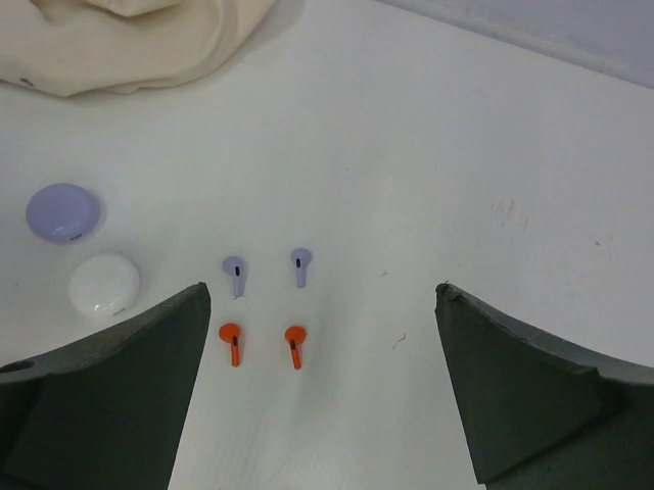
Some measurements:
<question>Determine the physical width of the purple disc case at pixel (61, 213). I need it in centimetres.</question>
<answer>5.1 cm</answer>
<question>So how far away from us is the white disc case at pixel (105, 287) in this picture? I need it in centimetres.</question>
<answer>28.9 cm</answer>
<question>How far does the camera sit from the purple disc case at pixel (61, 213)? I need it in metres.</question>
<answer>0.302 m</answer>
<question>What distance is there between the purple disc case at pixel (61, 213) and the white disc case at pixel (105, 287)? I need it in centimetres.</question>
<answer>7.0 cm</answer>
